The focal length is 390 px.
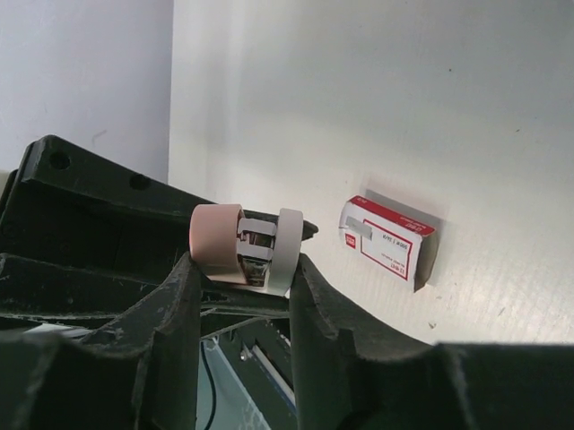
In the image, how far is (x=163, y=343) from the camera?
68 mm

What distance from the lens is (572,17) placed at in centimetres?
17.4

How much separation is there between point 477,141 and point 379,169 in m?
0.070

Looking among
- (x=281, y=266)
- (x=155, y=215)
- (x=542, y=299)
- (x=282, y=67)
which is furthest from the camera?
(x=282, y=67)

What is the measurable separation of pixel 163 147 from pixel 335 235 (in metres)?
0.556

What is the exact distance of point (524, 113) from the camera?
0.631 ft

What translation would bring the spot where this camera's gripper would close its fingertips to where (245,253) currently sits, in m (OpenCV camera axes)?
(0.001, -0.004, -0.019)

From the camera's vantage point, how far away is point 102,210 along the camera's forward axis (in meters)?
0.155

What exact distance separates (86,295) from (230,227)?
6.5cm

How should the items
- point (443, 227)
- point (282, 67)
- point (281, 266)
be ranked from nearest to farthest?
1. point (281, 266)
2. point (443, 227)
3. point (282, 67)

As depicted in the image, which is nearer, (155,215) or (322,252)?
(155,215)

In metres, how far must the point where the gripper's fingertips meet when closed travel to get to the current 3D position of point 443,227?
0.135

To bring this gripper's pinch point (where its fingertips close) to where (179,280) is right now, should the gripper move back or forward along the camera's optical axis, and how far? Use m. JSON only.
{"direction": "back", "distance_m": 0.042}

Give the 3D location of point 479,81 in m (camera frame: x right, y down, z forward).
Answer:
(0.100, -0.070, 0.209)

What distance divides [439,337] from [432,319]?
0.43 inches

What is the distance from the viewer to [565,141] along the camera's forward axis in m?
0.179

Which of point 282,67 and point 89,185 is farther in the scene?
point 282,67

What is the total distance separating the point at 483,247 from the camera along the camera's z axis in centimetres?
21.4

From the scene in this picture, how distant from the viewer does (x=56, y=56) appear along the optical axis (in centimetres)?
61.5

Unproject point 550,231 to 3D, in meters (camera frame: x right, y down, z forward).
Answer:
(0.120, 0.008, 0.186)

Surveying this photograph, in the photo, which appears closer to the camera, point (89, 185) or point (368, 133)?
point (89, 185)

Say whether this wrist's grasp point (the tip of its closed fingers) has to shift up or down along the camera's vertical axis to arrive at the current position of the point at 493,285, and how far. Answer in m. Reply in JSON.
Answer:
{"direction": "down", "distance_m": 0.020}

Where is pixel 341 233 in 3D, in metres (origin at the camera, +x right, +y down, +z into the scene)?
(0.039, 0.013, 0.286)

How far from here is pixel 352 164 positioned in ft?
0.964

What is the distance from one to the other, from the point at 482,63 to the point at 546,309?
4.94 inches

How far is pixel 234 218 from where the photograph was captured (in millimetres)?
131

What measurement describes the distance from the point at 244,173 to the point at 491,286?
29.5 centimetres
